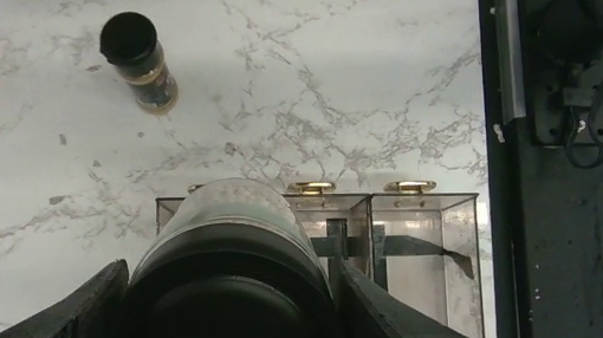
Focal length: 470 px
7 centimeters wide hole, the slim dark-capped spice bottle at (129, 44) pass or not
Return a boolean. true
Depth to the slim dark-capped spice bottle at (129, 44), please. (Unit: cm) ~32.4 centimeters
